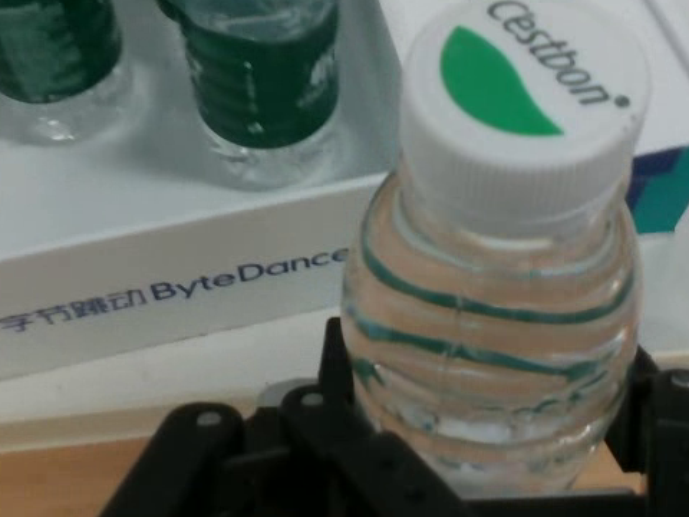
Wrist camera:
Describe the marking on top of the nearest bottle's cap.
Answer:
It has a green leaf-like shape beside the dark word "C'estbon".
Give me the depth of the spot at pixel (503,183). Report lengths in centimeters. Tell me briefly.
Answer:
Roughly 12.0 cm from the viewpoint.
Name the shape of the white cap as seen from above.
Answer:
Round
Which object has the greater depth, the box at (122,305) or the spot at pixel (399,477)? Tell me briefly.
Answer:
the box at (122,305)
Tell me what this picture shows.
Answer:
A black gripper is around a clear water bottle with a white cap, with a white ByteDance box and more bottles with green labels behind it.
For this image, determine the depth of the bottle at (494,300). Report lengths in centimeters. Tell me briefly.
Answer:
The depth is 13.9 cm.
